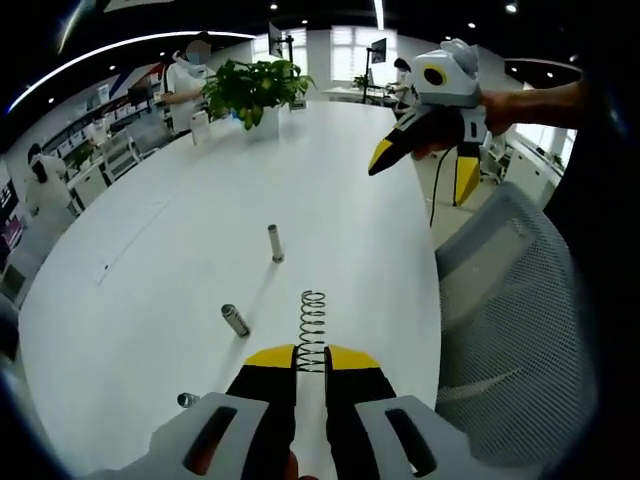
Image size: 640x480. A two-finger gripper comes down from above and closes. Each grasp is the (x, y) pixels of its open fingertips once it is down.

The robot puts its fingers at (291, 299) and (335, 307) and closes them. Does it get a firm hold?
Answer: Yes

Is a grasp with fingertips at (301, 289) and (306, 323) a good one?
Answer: No

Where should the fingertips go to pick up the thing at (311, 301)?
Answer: [[292, 304], [335, 304]]

